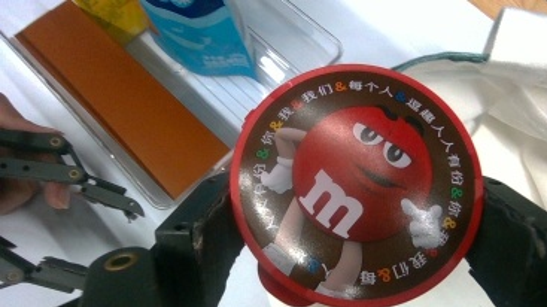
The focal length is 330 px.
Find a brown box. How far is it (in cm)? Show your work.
Pixel: (172, 145)
Edges: (95, 120), (144, 70)
Size in pixels = sqrt((144 - 95)**2 + (120 - 70)**2) = 70 px
Actual size ~ 4.7 cm
Distance = focal length * actual size / size in pixels = 330 * 4.7 / 70 = 22.2 cm
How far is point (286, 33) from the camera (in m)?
0.308
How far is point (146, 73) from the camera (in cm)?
22.7
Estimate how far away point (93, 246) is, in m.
0.255
